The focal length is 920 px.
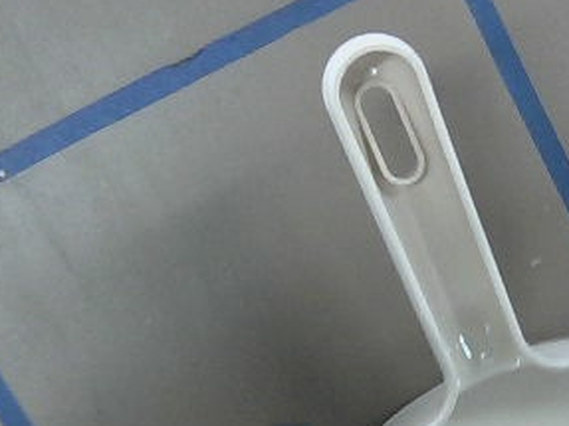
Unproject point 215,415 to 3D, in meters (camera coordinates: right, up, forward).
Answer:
(-0.028, -0.083, 0.380)

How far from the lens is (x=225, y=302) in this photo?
38.0 centimetres

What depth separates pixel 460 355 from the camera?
35.1cm

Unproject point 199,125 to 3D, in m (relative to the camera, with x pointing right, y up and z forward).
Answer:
(-0.034, 0.035, 0.380)

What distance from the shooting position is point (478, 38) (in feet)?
1.251

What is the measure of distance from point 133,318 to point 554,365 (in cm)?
16.8

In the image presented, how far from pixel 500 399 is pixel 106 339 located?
159 mm

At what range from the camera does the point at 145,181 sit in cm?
38.0

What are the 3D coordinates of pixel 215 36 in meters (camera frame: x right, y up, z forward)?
(-0.027, 0.071, 0.381)

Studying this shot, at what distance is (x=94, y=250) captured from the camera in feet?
1.247

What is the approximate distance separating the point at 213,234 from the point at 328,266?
48 millimetres

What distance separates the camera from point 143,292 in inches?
14.96

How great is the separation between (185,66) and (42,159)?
6.7cm

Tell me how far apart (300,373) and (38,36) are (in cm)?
17.0

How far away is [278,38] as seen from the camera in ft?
1.250

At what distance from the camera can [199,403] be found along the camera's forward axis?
0.380 metres

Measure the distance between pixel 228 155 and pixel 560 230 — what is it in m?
0.143

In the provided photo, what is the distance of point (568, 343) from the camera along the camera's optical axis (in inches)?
14.37
